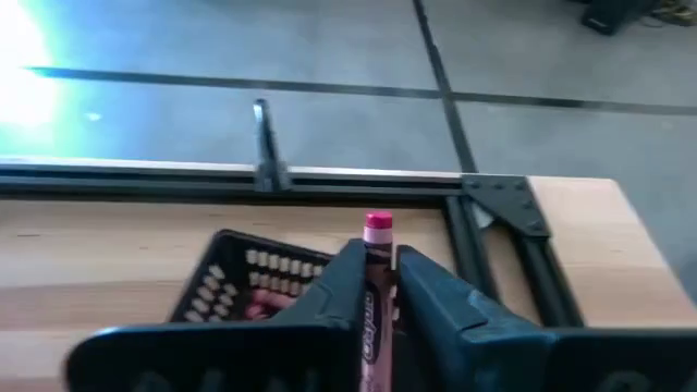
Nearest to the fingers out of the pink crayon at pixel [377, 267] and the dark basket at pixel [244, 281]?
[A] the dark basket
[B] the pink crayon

B

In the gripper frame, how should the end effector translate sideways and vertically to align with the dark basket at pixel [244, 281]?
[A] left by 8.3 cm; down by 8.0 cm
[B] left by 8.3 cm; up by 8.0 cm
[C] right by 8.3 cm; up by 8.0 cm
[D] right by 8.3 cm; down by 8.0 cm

A

